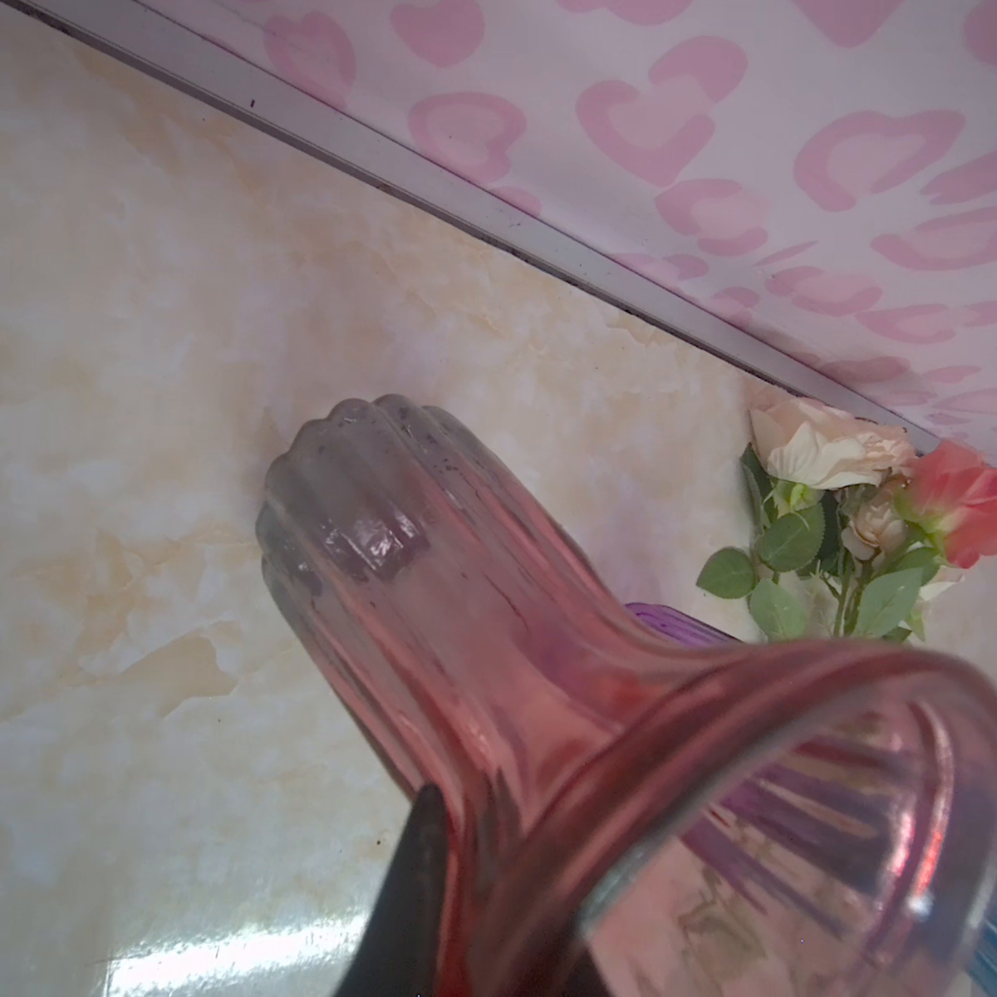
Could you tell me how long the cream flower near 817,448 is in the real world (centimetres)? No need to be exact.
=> 11cm
